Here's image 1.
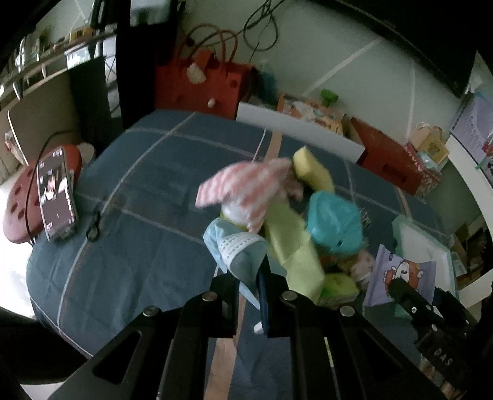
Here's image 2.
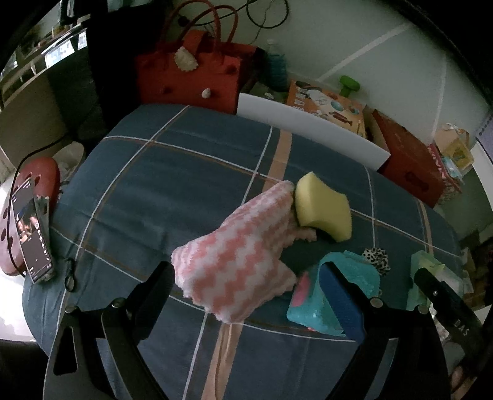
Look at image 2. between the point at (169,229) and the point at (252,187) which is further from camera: point at (252,187)
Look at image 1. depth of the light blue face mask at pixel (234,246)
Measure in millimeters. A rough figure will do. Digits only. 97
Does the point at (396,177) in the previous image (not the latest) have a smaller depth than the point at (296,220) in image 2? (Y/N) N
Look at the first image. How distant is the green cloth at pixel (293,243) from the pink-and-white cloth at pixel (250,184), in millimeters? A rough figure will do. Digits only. 83
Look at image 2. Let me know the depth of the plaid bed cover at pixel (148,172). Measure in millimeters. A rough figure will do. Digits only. 260
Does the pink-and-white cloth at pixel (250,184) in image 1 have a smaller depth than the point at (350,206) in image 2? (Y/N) Y
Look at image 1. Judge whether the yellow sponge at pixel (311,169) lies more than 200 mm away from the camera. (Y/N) Y
